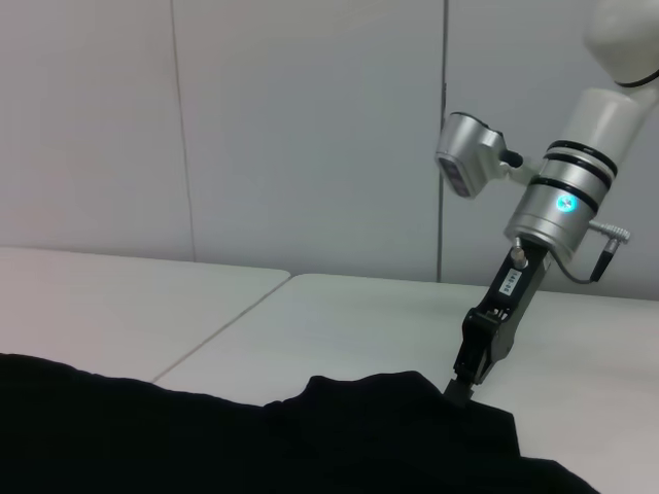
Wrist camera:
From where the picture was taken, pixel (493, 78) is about 79.7 cm away.
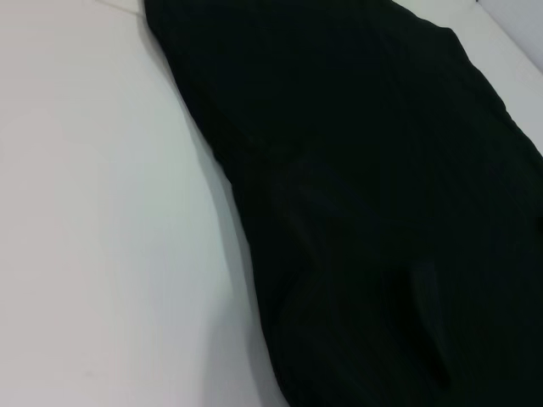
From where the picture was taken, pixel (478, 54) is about 85.7 cm away.
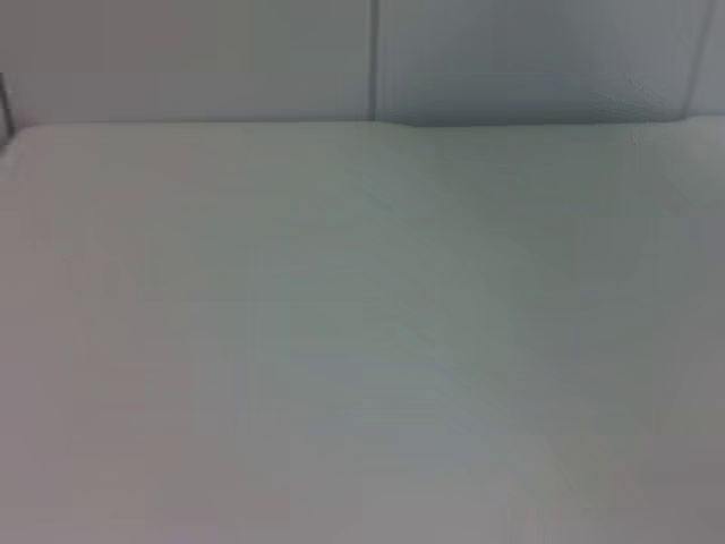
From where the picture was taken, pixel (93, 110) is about 72.2 cm away.
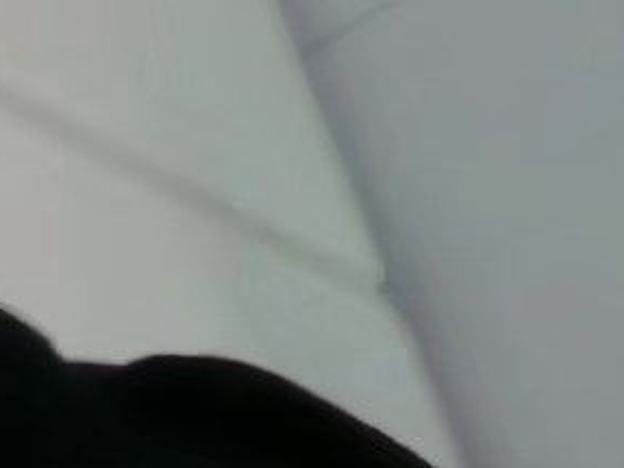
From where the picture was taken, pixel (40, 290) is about 41.8 cm away.
